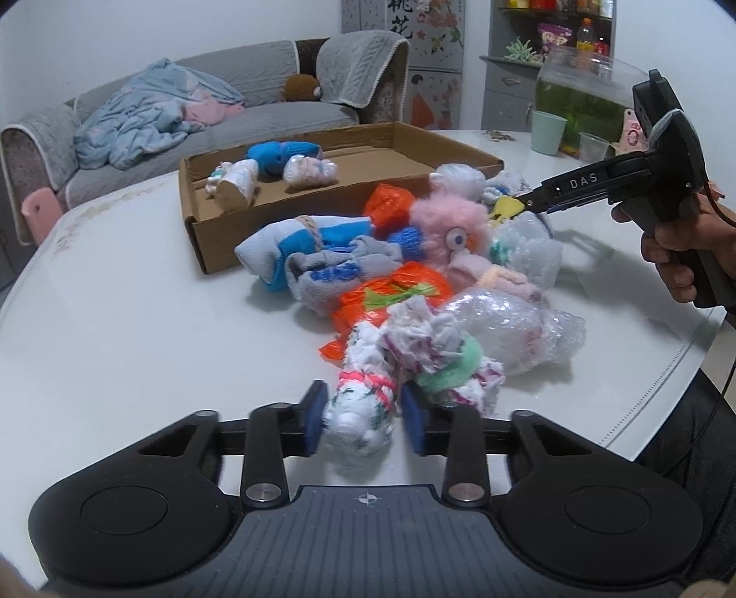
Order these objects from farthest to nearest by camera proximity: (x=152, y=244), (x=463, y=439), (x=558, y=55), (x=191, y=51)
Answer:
(x=191, y=51)
(x=558, y=55)
(x=152, y=244)
(x=463, y=439)

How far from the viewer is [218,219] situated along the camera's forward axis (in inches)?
9.02

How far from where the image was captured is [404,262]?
0.230m

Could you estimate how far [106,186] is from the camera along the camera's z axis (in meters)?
0.862

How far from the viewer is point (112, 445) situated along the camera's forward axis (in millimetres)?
138

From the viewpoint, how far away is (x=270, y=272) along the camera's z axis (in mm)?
210

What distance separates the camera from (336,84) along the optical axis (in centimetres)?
123.2

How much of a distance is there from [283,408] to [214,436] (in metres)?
0.026

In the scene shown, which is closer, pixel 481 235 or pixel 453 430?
pixel 453 430

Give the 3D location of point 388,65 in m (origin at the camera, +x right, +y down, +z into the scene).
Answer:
(0.077, -0.963, 1.089)

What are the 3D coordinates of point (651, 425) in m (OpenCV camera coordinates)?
(0.168, 0.067, 0.144)

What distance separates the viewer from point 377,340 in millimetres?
150

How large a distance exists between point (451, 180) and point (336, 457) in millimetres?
222

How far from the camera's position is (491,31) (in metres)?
1.168

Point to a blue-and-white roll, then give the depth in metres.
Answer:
[295, 244], 0.210 metres

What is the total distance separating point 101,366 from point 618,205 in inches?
15.26

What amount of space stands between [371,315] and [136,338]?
0.166 m

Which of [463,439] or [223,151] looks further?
[223,151]
